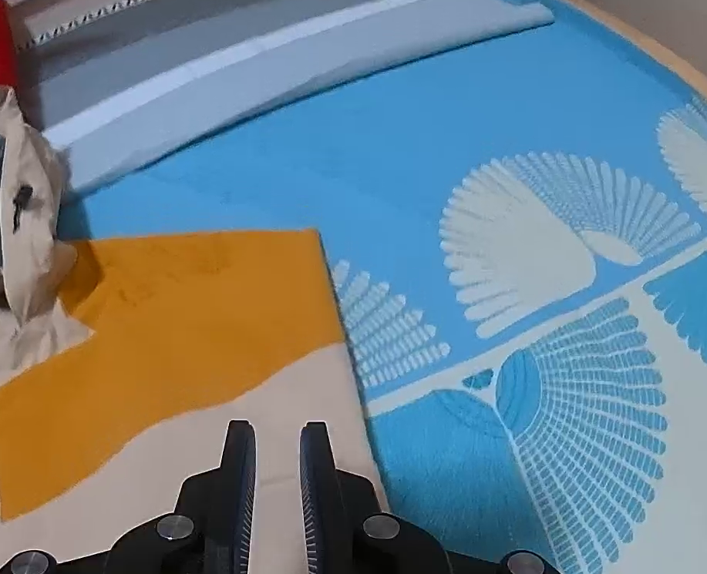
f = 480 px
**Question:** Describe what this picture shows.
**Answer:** A black two-fingered gripper is held over a folded mustard-and-cream cloth lying on a blue patterned fabric, with grey and beige fabrics nearby.

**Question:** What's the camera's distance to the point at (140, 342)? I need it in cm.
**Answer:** 28.6 cm.

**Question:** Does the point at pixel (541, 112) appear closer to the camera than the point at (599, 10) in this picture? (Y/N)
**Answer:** Y.

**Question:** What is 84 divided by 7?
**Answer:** 12

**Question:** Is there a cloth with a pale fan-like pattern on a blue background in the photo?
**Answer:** Yes, a blue cloth with pale fan-like shapes is in view.

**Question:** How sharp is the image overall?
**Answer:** Slightly soft and grainy

